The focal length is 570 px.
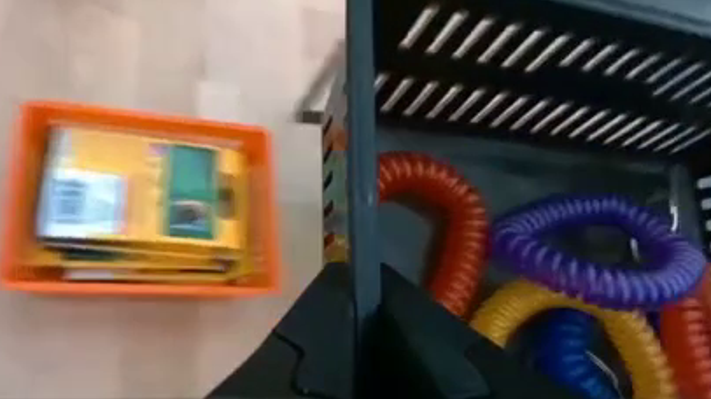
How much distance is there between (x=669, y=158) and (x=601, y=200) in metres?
0.052

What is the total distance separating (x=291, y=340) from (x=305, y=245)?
342mm

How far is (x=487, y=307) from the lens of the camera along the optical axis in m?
0.175

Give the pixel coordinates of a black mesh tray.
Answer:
[351,203]

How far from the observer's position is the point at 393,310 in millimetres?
84

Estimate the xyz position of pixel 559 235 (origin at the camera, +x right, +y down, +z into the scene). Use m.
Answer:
(0.067, 0.012, 0.196)

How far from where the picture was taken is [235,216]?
0.347 metres

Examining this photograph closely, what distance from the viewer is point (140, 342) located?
0.336 metres

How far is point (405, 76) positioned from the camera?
0.164 metres

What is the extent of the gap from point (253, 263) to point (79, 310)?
0.355 ft

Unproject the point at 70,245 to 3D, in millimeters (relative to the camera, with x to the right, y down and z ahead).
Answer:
(-159, 26, 301)

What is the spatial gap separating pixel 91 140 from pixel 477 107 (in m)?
0.242

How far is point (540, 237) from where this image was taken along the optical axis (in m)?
0.188

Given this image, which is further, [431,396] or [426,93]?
[426,93]

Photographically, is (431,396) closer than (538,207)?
Yes

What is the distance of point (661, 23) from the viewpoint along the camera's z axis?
154 millimetres

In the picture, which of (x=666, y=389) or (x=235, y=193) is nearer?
(x=666, y=389)

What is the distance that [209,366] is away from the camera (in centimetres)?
34.9
